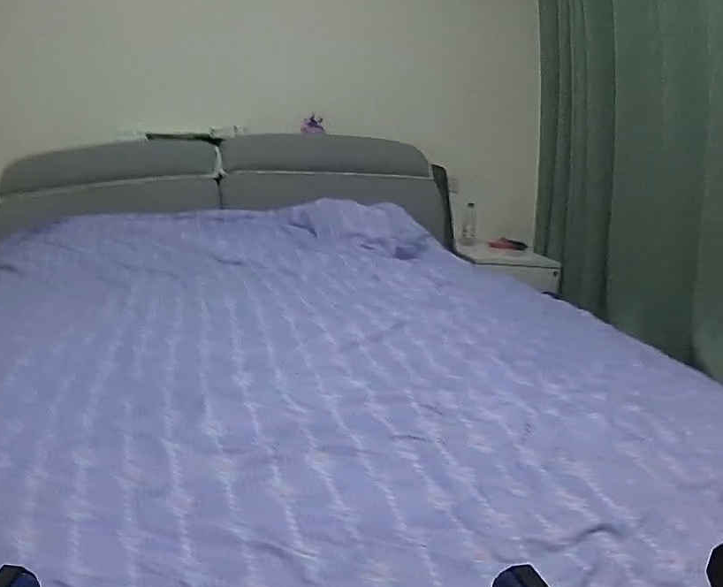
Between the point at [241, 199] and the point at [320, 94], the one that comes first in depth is the point at [241, 199].
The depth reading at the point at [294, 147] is 2.2 m.
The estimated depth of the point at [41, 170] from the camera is 1.8 m.
